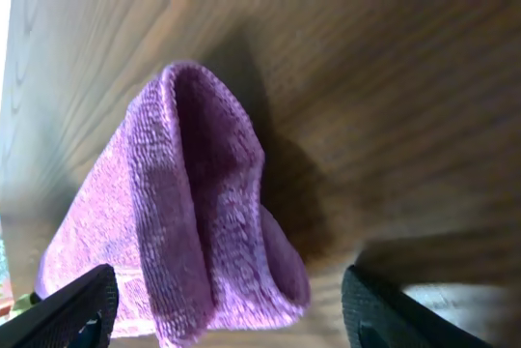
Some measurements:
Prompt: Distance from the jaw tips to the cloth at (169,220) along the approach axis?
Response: 0.009 m

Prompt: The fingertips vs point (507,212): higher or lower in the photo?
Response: Lower

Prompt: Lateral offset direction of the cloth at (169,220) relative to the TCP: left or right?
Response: Left

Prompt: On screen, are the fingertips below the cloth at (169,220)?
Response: Yes

